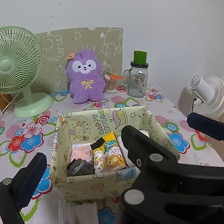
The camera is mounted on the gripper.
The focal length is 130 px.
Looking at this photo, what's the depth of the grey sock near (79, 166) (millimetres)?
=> 219
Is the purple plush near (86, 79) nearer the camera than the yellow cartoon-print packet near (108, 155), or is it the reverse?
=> yellow cartoon-print packet
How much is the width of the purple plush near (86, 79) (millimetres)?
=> 134
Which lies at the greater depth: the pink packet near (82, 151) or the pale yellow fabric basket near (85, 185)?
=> pink packet
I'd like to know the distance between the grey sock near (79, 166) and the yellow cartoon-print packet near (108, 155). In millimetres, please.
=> 56
